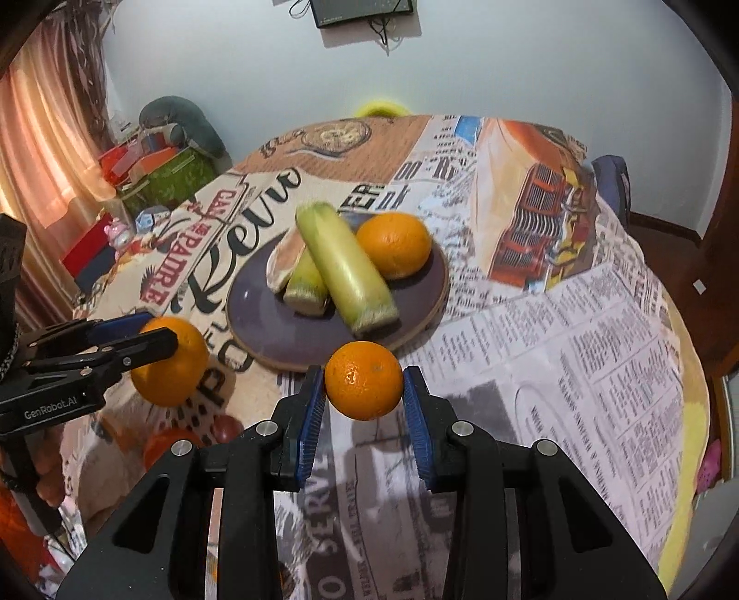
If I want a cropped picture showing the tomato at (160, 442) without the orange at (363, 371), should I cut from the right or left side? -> right
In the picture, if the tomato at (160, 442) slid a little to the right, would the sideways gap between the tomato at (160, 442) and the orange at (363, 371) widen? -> no
